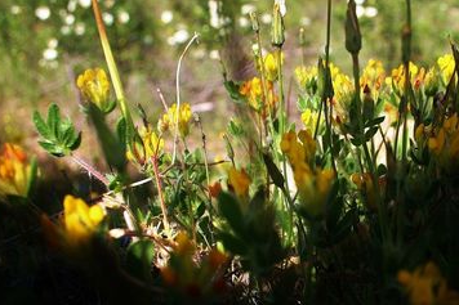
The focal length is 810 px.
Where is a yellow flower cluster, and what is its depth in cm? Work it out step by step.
Location: (307, 170)
Edge pixels: (293, 131), (321, 212)
Span in the image = sqrt((321 - 293)^2 + (212 - 131)^2) = 86 px
Actual span: about 2.5 cm
Depth = focal length * actual span / span in the image = 810 * 2.5 / 86 = 23.5 cm
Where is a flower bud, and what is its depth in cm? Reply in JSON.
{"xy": [352, 26], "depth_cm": 23.8}
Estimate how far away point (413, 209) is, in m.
0.283
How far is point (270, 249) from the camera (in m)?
0.232
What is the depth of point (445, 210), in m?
0.289
